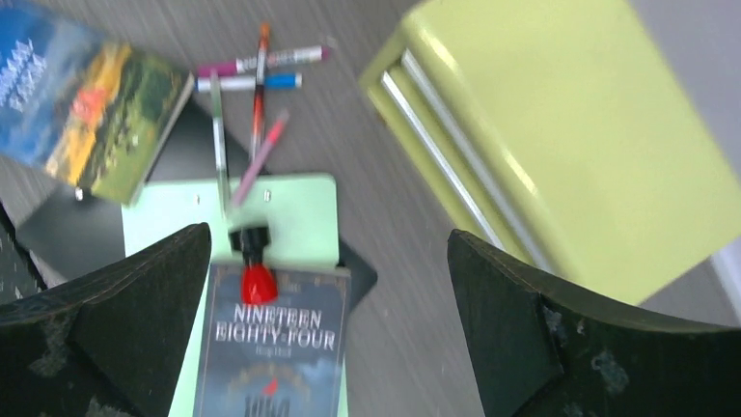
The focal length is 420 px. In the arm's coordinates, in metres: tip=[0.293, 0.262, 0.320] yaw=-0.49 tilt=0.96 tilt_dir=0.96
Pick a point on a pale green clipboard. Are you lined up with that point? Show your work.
Pale green clipboard: pixel (290, 200)
Where the gripper would land if it went straight down: (281, 219)
Gap right in the image ≈ 0.009 m
Gap up in the image ≈ 0.021 m
Image right, in the arm's axes = (cos(yaw), sin(yaw)) = (cos(-0.49), sin(-0.49)) = (0.882, -0.471)
Image up, in the arm's axes = (-sin(yaw), cos(yaw)) = (0.471, 0.882)
Move = gap right · image right + gap up · image up = 0.009 · (0.882, -0.471) + 0.021 · (0.471, 0.882) = (0.018, 0.014) m
Goal = tip + move = (0.293, 0.262) + (0.018, 0.014) = (0.311, 0.276) m
Length of the move = √(0.018² + 0.014²) = 0.023 m
Lined up (within 0.02 m)? 0.023 ≥ 0.02, so no
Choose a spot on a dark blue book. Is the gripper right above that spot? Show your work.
Dark blue book: pixel (270, 363)
Where the gripper would land if it went straight down: (281, 219)
Gap right in the image ≈ -0.010 m
Gap up in the image ≈ -0.146 m
Image right, in the arm's axes = (cos(yaw), sin(yaw)) = (cos(-0.49), sin(-0.49)) = (0.882, -0.471)
Image up, in the arm's axes = (-sin(yaw), cos(yaw)) = (0.471, 0.882)
Move = gap right · image right + gap up · image up = -0.010 · (0.882, -0.471) + (-0.146) · (0.471, 0.882) = (-0.078, -0.124) m
Goal = tip + move = (0.293, 0.262) + (-0.078, -0.124) = (0.215, 0.138) m
Length of the move = √((-0.078)² + (-0.124)²) = 0.146 m
Lined up (within 0.02 m)? 0.146 ≥ 0.02, so no
